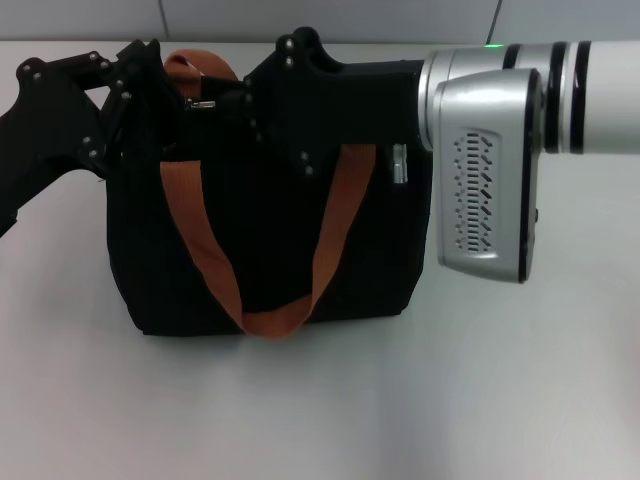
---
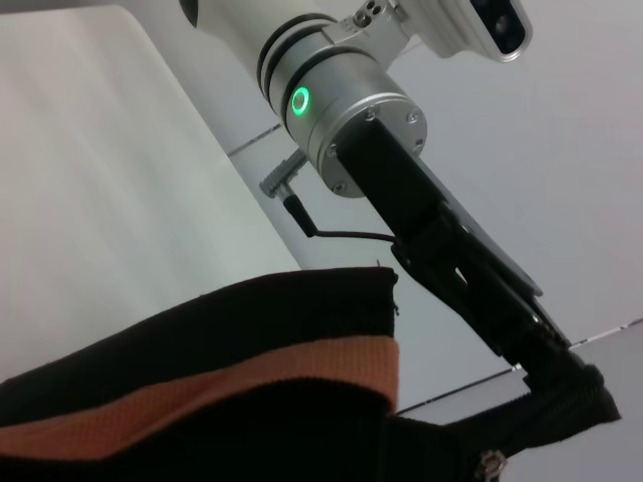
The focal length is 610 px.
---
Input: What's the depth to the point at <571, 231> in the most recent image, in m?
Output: Relative to the camera, the point at <571, 231> in the most recent image sits at a depth of 0.665 m.
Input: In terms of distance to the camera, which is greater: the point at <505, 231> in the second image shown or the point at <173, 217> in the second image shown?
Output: In terms of distance to the camera, between the point at <505, 231> in the second image shown and the point at <173, 217> in the second image shown the larger belongs to the point at <505, 231> in the second image shown.
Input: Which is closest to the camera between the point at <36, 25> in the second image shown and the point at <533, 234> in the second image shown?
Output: Comparing the point at <36, 25> in the second image shown with the point at <533, 234> in the second image shown, the nearer to the camera is the point at <36, 25> in the second image shown.
